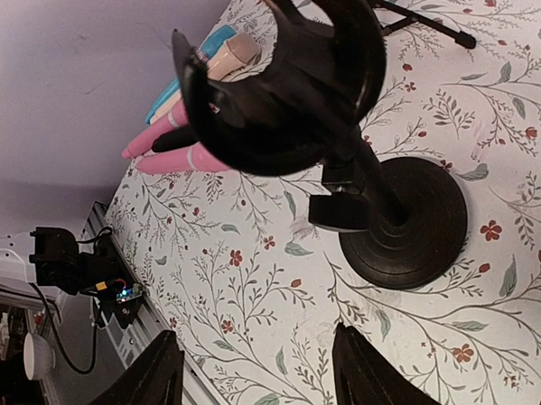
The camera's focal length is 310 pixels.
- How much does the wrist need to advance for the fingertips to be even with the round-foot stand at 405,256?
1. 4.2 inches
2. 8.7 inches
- 1. 4.2 inches
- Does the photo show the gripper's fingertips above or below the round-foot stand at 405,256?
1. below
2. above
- 1. below
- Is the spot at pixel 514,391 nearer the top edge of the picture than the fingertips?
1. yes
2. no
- 2. no
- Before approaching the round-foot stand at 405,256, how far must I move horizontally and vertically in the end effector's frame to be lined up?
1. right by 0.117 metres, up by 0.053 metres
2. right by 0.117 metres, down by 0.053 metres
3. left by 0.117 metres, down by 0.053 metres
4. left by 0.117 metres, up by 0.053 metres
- 2. right by 0.117 metres, down by 0.053 metres
